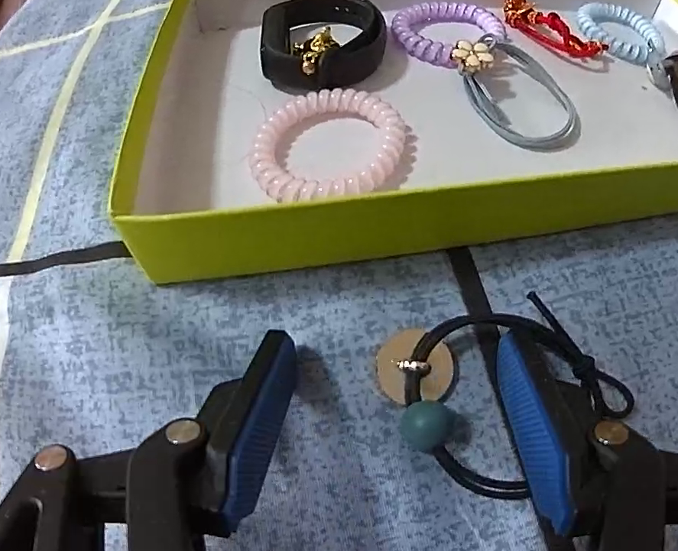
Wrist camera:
In the real scene, point <344, 71> and point <244, 250> are separated by 8.6 cm, point to point.
The 3D distance between point <515, 504> and point <666, 284> comes to 8.7 cm.
In this image, the depth of point <578, 294> is roughly 12.7 cm.
